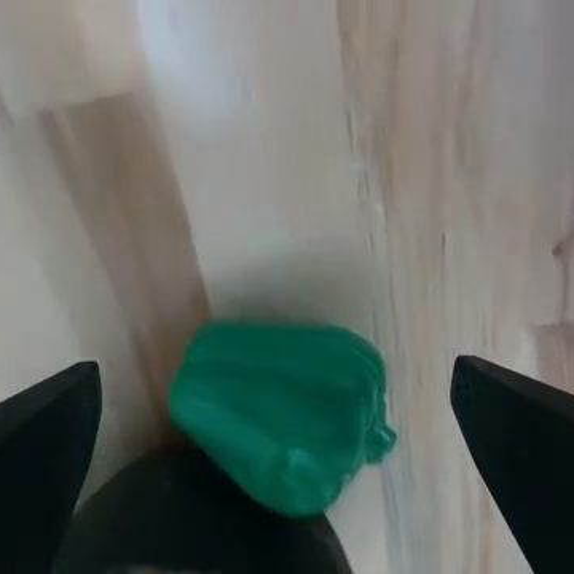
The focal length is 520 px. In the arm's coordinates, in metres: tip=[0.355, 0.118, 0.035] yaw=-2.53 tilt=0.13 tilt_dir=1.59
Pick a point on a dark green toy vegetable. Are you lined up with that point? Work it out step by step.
Dark green toy vegetable: at (278, 418)
Spot straight below the gripper: (273, 332)
Offset right in the image ~ 0.002 m
Offset up in the image ~ -0.013 m
Image right, in the arm's axes = (cos(yaw), sin(yaw)) = (cos(-2.53), sin(-2.53)) = (-0.819, -0.574)
Image up, in the arm's axes = (-sin(yaw), cos(yaw)) = (0.574, -0.819)
Move = offset right * image right + offset up * image up = 0.002 * (-0.819, -0.574) + (-0.013) * (0.574, -0.819) = (-0.009, 0.009) m
Goal = tip + move = (0.355, 0.118) + (-0.009, 0.009) = (0.346, 0.127) m
Distance to move = sqrt((-0.009)**2 + 0.009**2) = 0.013 m
Lined up (within 0.02 m)? 0.013 < 0.02, so yes
